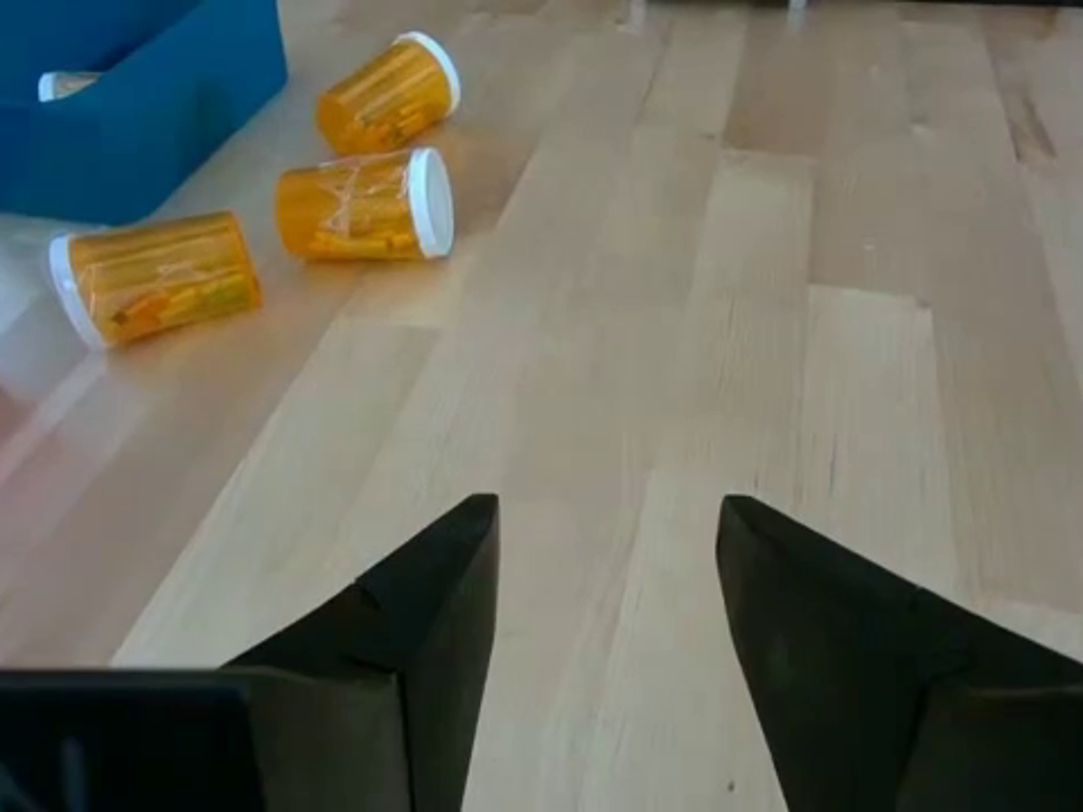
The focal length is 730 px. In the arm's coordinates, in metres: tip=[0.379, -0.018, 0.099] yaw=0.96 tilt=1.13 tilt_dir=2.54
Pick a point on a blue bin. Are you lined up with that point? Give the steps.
Blue bin: pixel (86, 156)
Going straight down, the gripper lands at: (590, 787)
Error right in the picture ≈ -0.223 m
Error up in the picture ≈ 0.255 m
Picture right, in the arm's axes = (cos(yaw), sin(yaw)) = (cos(0.96), sin(0.96)) = (0.574, 0.819)
Picture up, in the arm's axes = (-sin(yaw), cos(yaw)) = (-0.819, 0.574)
Move = error right × picture right + error up × picture up = -0.223 × (0.574, 0.819) + 0.255 × (-0.819, 0.574) = (-0.337, -0.036) m
Target = tip + move = (0.379, -0.018) + (-0.337, -0.036) = (0.042, -0.054) m
Length of the move = √((-0.337)² + (-0.036)²) = 0.339 m
Lined up (within 0.02 m)? 0.339 ≥ 0.02, so no
